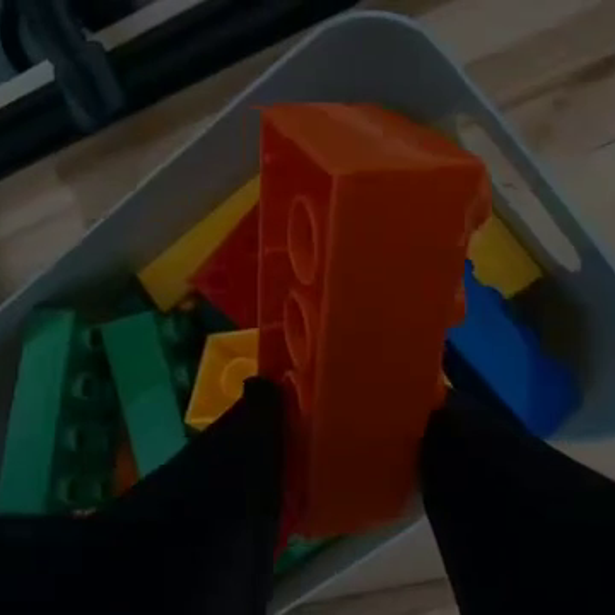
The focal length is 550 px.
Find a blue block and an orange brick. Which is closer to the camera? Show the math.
Blue block: at (496, 344), depth ≈ 16.6 cm
Orange brick: at (374, 205), depth ≈ 7.2 cm
Depths: 7.2 < 16.6
Closer: orange brick
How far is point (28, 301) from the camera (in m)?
0.18
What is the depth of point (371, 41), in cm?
15.4
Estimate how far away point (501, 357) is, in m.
0.17
